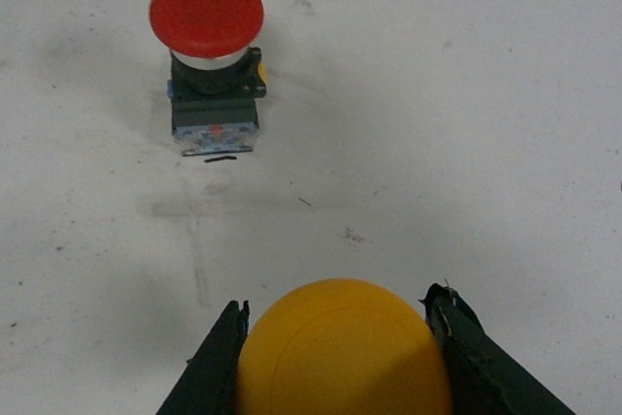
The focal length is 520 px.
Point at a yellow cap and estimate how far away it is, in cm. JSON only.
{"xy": [345, 394], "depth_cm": 7.6}
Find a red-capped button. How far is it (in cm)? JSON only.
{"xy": [207, 11], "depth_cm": 17.4}
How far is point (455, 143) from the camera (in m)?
0.246
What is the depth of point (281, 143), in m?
0.239
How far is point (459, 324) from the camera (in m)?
0.087
